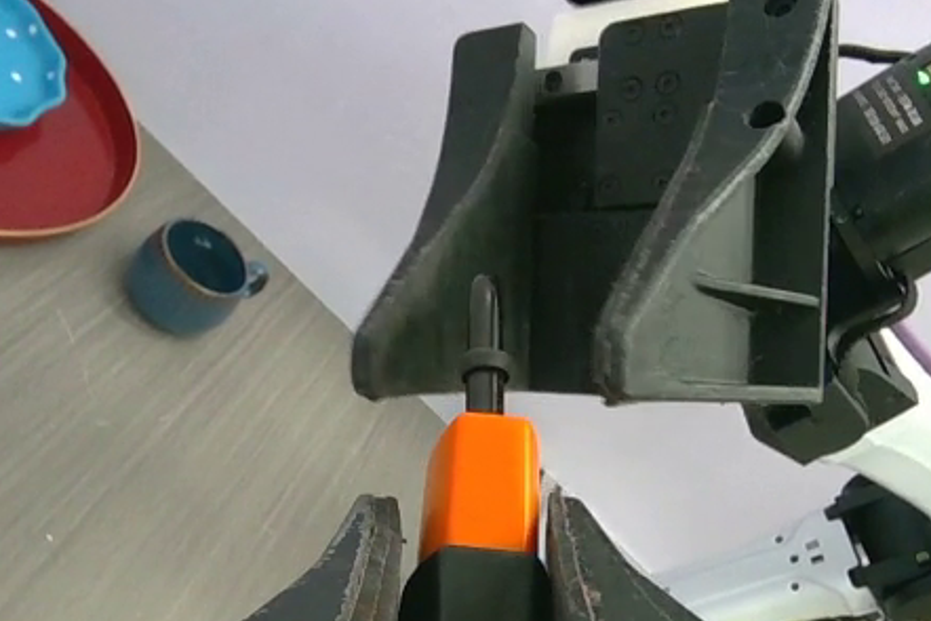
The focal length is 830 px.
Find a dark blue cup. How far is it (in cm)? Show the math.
Location: (188, 274)
Edge pixels: (148, 321), (228, 240)
Size in the image = √((228 − 148)² + (321 − 240)²) = 114 px
True size ≈ 9.2 cm
Distance from the camera = focal length × true size ÷ size in the image = 830 × 9.2 ÷ 114 = 67.0 cm
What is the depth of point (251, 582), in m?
0.60
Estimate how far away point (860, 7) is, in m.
0.62
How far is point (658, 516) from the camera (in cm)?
95.1
